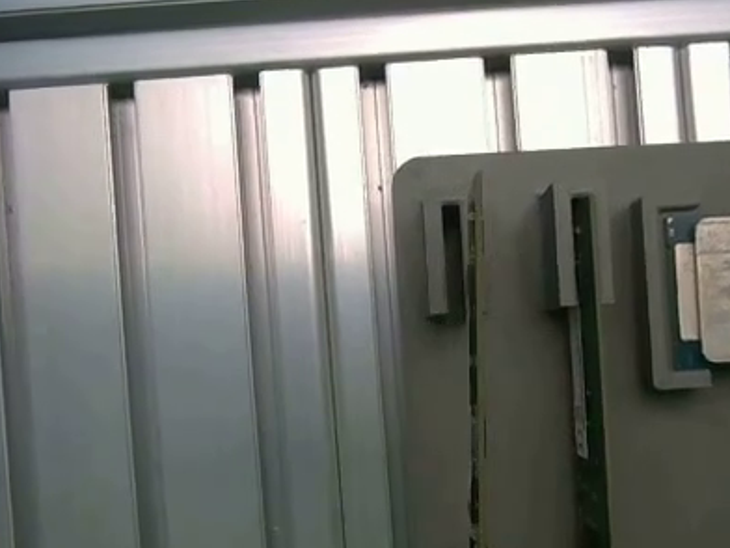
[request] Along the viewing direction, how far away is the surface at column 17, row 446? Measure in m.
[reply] About 0.237 m.
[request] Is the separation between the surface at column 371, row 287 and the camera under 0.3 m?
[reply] Yes
